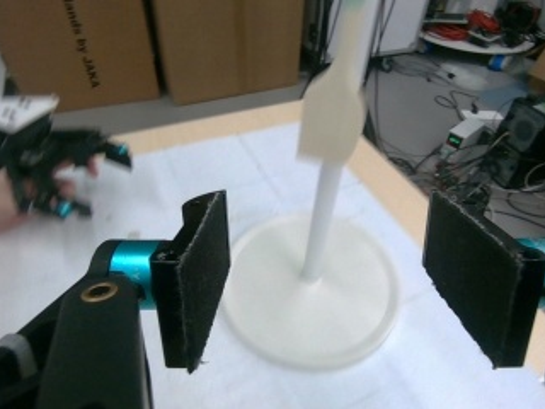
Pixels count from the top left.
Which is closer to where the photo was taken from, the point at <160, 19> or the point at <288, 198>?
The point at <288, 198>
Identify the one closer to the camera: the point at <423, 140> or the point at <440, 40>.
The point at <423, 140>
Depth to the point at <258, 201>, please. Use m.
0.53 meters
